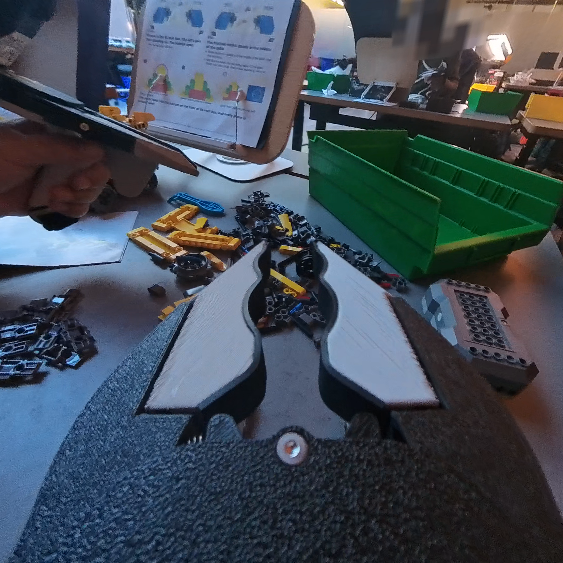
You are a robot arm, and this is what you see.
How long would a straight line from pixel column 359, row 59 to the stand @ column 294, row 76 be, in cm? Answer in a sentence.

The vector from pixel column 359, row 59 to the stand @ column 294, row 76 has a length of 149.8cm.

How far is the yellow beams @ column 183, row 233 from me, looking through this camera, in cm? Answer in a sentence.

In this image, the depth of the yellow beams @ column 183, row 233 is roughly 34.9cm.

Between pixel column 355, row 112 and the stand @ column 294, row 76, which is further from where the shot was taken? Answer in a sentence.

Seen from the camera, of the stand @ column 294, row 76 and pixel column 355, row 112 the further one is pixel column 355, row 112.

